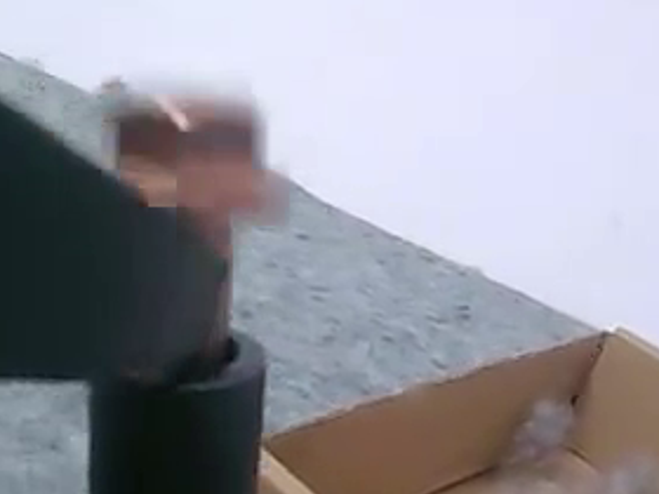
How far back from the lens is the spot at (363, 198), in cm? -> about 49.4 centimeters
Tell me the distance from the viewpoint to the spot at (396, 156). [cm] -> about 48.2 centimeters
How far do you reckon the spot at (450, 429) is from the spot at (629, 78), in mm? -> about 201 millimeters
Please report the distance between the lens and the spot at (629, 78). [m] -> about 0.428 meters
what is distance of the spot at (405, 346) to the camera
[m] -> about 0.386 meters
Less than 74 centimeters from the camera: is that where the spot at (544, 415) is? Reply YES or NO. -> YES
